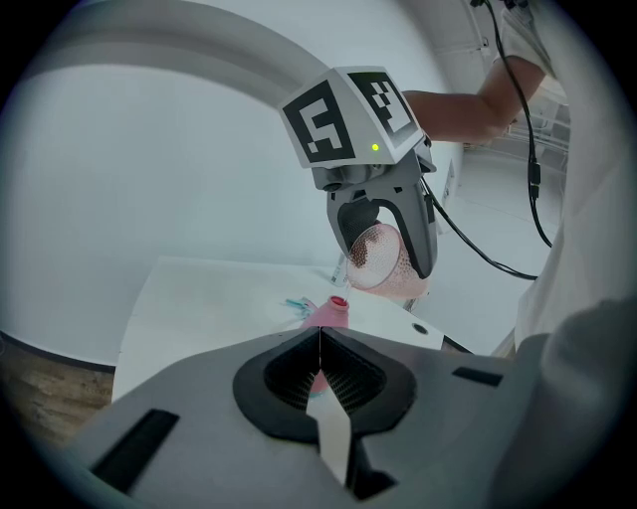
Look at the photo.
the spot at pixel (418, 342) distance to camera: 36.9 centimetres
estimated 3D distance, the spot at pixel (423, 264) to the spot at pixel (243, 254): 56.4 centimetres
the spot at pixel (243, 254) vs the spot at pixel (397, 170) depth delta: 43.5 centimetres
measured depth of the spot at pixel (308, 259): 73.7 centimetres
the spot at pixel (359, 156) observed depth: 8.8 centimetres
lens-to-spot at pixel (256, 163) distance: 44.8 centimetres
